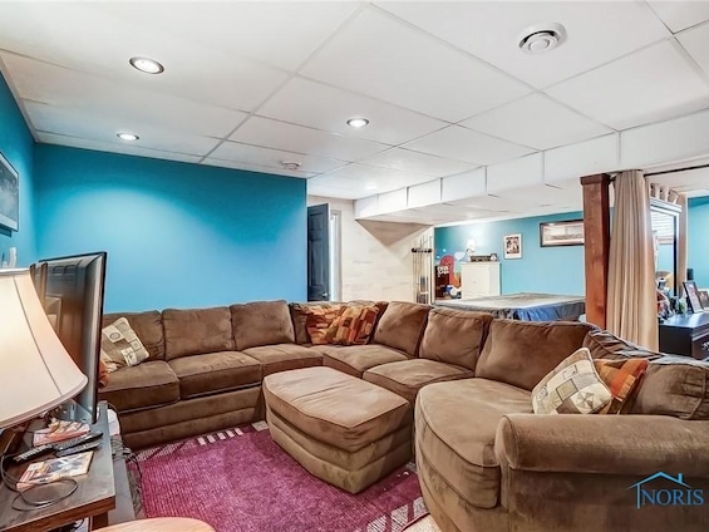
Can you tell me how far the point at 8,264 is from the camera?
7.64ft

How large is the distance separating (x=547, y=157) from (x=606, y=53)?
1.76 metres

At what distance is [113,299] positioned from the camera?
3.69m

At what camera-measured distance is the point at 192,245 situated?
4.06 metres

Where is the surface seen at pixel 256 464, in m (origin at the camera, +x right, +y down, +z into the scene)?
(-0.62, 1.26, 2.44)

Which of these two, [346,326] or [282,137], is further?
[346,326]

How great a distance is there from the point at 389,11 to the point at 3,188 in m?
2.23

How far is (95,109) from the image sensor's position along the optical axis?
104 inches

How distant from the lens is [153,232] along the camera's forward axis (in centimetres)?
386

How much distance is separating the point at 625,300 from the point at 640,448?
224 cm

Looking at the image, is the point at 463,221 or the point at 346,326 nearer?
the point at 346,326

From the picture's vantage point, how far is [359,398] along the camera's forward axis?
7.69 ft

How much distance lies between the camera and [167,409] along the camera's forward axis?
275 centimetres

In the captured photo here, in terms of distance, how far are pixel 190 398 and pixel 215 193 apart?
222cm

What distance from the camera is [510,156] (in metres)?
3.69

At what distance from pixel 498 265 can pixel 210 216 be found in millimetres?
6064

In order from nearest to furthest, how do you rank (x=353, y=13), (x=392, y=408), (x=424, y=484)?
(x=353, y=13)
(x=424, y=484)
(x=392, y=408)

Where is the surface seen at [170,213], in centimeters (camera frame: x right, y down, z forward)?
(-186, -53, 394)

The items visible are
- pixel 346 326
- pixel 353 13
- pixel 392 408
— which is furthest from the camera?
pixel 346 326

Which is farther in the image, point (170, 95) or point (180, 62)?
point (170, 95)

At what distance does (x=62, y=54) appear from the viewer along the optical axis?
6.36 ft

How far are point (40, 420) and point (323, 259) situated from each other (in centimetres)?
356

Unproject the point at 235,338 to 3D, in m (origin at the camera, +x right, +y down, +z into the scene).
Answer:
(-1.12, 0.68, 3.65)
